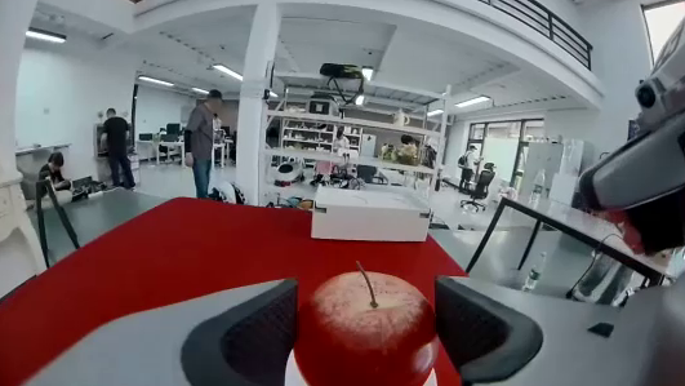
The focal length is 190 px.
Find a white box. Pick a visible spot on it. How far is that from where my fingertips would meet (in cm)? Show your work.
Where the fingertips would meet: at (379, 274), depth ≈ 11.0 cm
White box: at (387, 216), depth ≈ 39.2 cm
Ahead = object depth − fingertip depth = 39.2 − 11.0 = 28.2 cm
Right of the fingertips ≈ 3.5 cm
Down from the fingertips ≈ 1.1 cm
Distance = √(ahead² + right² + down²) = √(28.2² + 3.5² + 1.1²) = 28.4 cm
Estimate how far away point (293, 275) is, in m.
0.270
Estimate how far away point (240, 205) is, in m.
0.479
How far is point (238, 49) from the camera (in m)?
2.980
